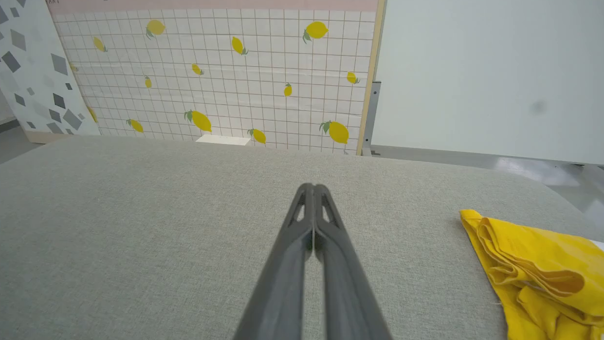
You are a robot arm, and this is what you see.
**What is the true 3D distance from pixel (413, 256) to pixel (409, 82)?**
Close to 0.906 metres.

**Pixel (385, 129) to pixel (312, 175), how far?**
About 0.818 metres, straight-line.

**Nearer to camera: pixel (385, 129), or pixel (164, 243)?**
Pretty sure it's pixel (164, 243).

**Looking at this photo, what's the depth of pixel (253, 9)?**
It's about 0.778 metres away.

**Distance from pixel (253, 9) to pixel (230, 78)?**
Just about 0.248 metres.

